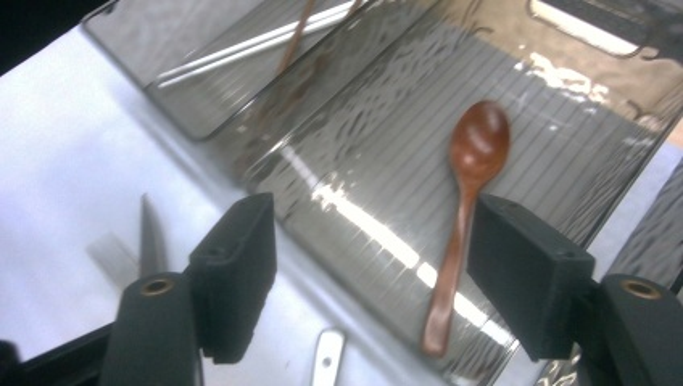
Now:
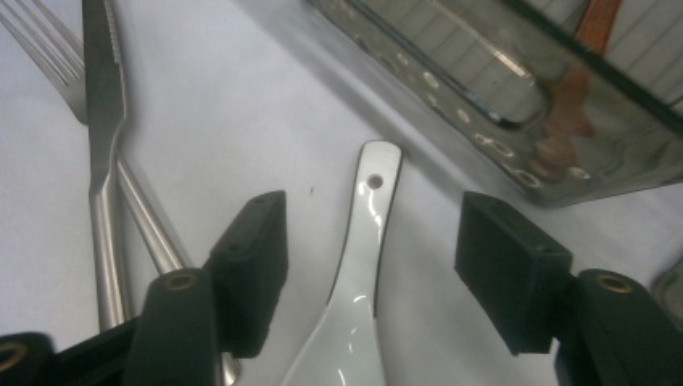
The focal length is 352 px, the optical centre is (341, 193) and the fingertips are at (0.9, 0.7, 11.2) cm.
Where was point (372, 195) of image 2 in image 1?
[324, 372]
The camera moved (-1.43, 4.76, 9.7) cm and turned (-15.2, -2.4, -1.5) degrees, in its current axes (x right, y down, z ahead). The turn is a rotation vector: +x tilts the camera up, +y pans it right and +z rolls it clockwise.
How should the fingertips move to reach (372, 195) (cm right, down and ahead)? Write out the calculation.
In image 1: (324, 372)
Lens distortion: small
Without the rotation = (324, 372) rotated by (15.2, 2.4, 1.5) degrees = (337, 266)
Parallax in y = 266 - 195 = 71 px
Pixels from centre = 266 - 193 = 73 px
Depth = (focal length × move down - pixels from centre × move ahead) / parallax = (352 × 4.76 - 73 × 9.7) / 71 = (1675.52 - 708.1) / 71 = 967.42 / 71 = 13.6 cm
Right of the camera = (x - centre x) × depth / focal length = (372 - 341) × 13.6 / 352 = 1.2 cm
Down from the camera = (y - centre y) × depth / focal length = (195 - 193) × 13.6 / 352 = 0.1 cm
From the fingertips = (right, down, depth) - fingertips = (1.2, 0.1, 13.6) - (0.9, 0.7, 11.2) = (0.3, -0.6, 2.4) cm
Is that point where the fingertips would close? no
